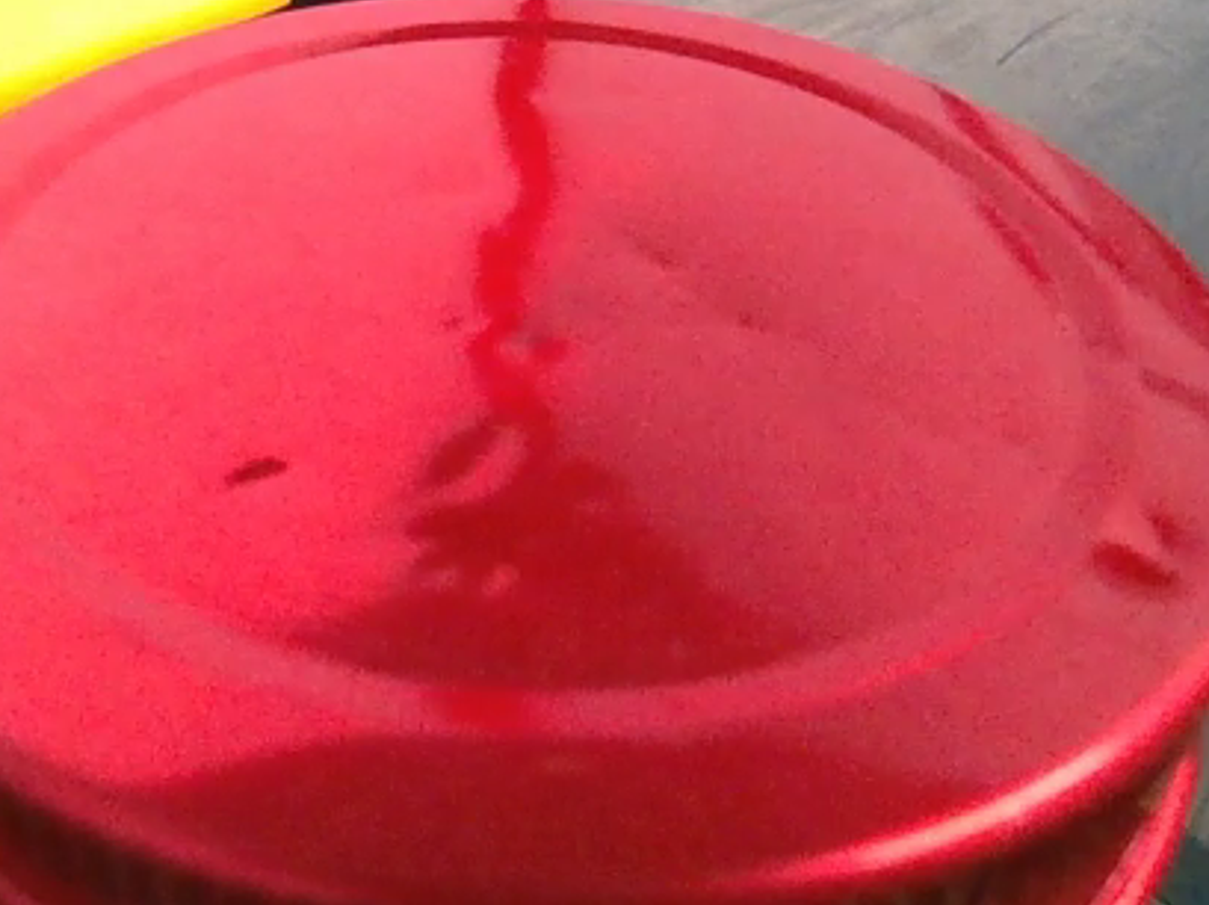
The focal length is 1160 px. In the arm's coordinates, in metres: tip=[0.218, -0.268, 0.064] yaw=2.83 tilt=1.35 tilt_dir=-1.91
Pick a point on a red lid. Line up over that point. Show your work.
Red lid: at (480, 459)
Spot straight below the gripper: (495, 751)
Offset right in the picture ≈ -0.005 m
Offset up in the picture ≈ -0.016 m (measured parallel to the ground, though from here the point appears above the landing spot)
Picture right, in the arm's axes = (cos(yaw), sin(yaw)) = (cos(2.83), sin(2.83)) = (-0.952, 0.307)
Picture up, in the arm's axes = (-sin(yaw), cos(yaw)) = (-0.307, -0.952)
Move = offset right · picture right + offset up · picture up = -0.005 · (-0.952, 0.307) + (-0.016) · (-0.307, -0.952) = (0.010, 0.014) m
Target = tip + move = (0.218, -0.268) + (0.010, 0.014) = (0.228, -0.254) m
Length of the move = √(0.010² + 0.014²) = 0.017 m
Lined up already (within 0.02 m)? 0.017 < 0.02, so yes
